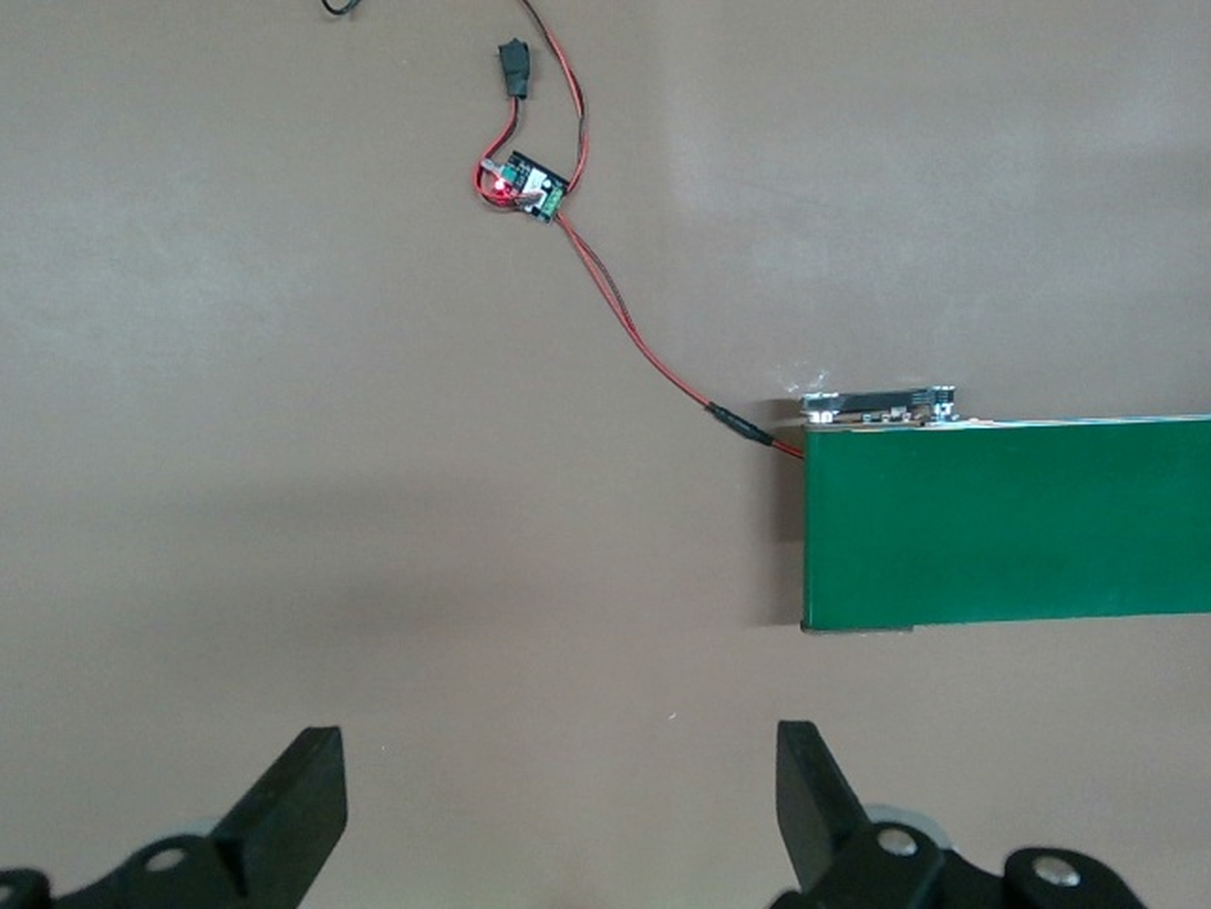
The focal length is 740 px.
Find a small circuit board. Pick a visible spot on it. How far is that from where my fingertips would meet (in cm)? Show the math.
Where the fingertips would meet: at (565, 740), depth ≈ 16.4 cm
Small circuit board: at (523, 175), depth ≈ 54.8 cm
Ahead = object depth − fingertip depth = 54.8 − 16.4 = 38.4 cm
Right of the fingertips ≈ -5.6 cm
Down from the fingertips ≈ -27.8 cm
Distance = √(ahead² + right² + down²) = √(38.4² + (-5.6)² + (-27.8)²) = 47.7 cm
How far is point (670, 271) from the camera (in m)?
0.571
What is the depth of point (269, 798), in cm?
12.1
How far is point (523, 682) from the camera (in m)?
0.625
